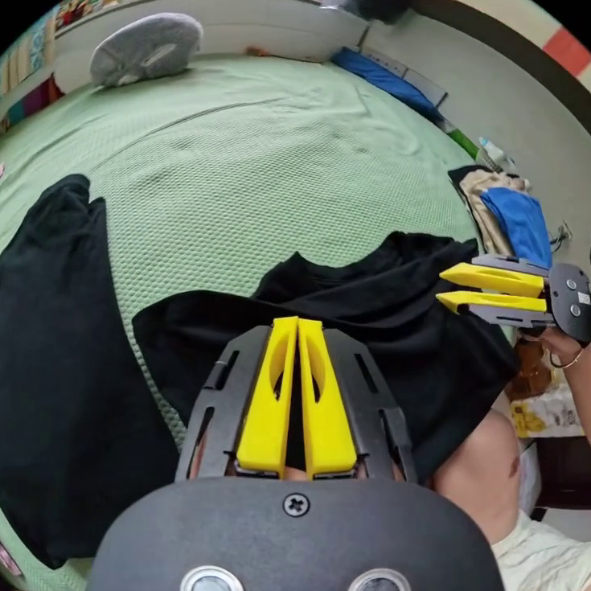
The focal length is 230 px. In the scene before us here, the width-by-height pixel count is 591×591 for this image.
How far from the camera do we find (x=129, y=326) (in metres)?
0.180

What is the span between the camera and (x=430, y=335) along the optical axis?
0.245 m

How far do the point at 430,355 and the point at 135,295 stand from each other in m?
0.336

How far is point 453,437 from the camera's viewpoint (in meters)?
0.205

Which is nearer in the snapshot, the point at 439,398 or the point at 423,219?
the point at 439,398

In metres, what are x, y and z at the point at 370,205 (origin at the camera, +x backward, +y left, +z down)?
(-0.331, -0.114, -0.144)

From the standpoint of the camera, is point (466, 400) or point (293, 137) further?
point (293, 137)

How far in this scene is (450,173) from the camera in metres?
0.454

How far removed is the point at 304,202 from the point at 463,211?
392 mm

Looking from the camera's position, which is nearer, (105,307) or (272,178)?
(105,307)

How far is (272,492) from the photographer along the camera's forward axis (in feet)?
0.135

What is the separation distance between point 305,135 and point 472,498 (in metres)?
0.655

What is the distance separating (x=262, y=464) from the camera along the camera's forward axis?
0.054 metres

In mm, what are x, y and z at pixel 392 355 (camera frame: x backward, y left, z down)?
(-227, -107, 63)

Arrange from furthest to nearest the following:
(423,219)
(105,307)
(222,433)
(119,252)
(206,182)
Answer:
(423,219) → (206,182) → (119,252) → (105,307) → (222,433)

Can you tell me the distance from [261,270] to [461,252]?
0.311 m

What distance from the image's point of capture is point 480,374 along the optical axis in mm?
244

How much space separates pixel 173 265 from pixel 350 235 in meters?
0.220

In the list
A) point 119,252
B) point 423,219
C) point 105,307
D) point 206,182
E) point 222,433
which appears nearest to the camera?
point 222,433

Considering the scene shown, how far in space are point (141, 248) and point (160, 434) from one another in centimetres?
18.7

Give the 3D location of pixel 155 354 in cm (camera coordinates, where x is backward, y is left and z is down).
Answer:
(-16.5, 11.9, 4.5)

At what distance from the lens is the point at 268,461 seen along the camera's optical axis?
0.054 m

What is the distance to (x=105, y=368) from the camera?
0.135 meters
